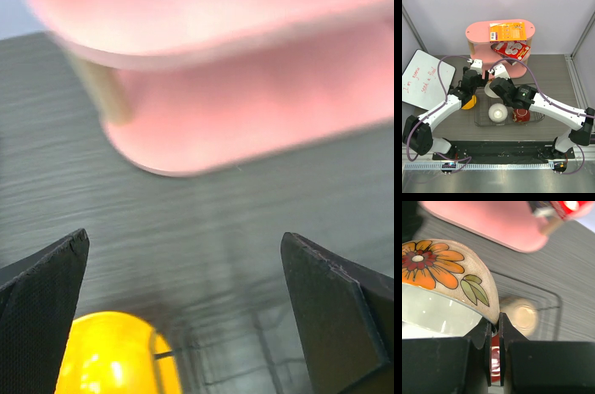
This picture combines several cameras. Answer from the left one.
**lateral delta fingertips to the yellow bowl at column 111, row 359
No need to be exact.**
8 cm left

